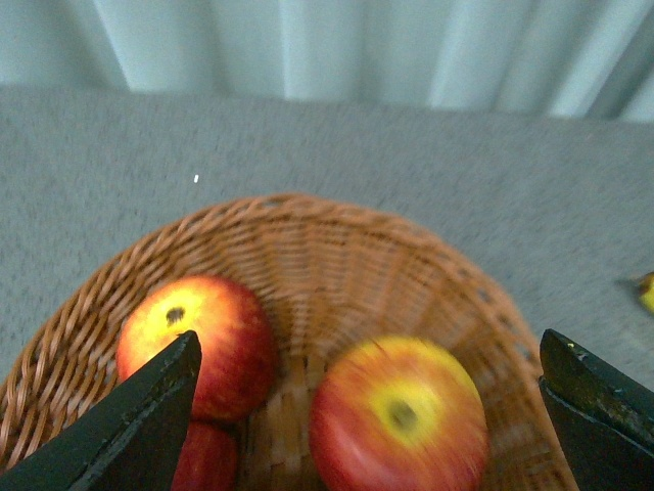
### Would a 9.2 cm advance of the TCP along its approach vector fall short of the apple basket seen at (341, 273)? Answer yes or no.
Yes

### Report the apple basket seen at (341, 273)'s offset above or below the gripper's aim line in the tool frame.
6.2 cm down

